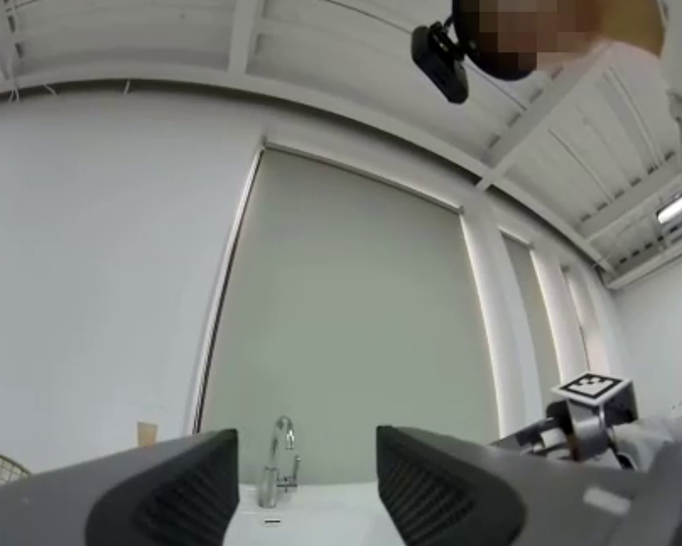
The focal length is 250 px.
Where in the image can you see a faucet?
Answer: (269, 489)
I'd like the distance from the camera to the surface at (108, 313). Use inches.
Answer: 23.9 in
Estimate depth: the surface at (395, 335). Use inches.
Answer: 46.5 in
